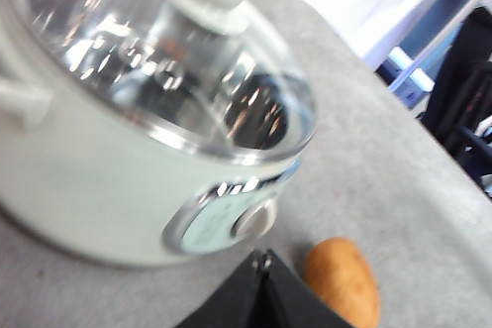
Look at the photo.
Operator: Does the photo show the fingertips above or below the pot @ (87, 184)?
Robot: The fingertips appear below the pot @ (87, 184) in the photo.
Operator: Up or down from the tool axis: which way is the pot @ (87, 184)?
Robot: It's down in the gripper's frame.
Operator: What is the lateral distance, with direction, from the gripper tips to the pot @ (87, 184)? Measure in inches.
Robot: 4.1 inches left, approximately.
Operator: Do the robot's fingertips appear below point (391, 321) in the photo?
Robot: No.
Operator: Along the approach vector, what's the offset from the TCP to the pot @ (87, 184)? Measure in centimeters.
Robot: The pot @ (87, 184) is 14.4 centimeters ahead.
